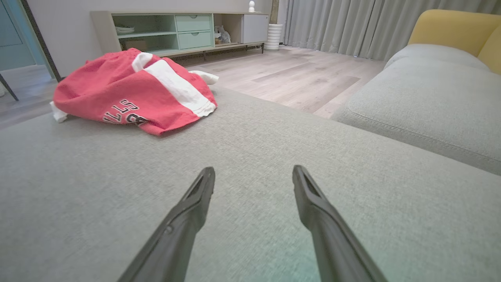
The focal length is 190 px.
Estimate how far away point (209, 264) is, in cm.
12.6
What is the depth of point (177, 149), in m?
0.23
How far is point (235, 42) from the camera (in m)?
2.48
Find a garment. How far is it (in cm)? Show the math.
Position in the image: (131, 87)
Edges: (70, 74), (215, 108)
Span in the image = √((215 - 70)² + (108 - 74)²) = 149 px
True span ≈ 21.8 cm
Depth = focal length × true span / span in the image = 190 × 21.8 / 149 = 27.8 cm
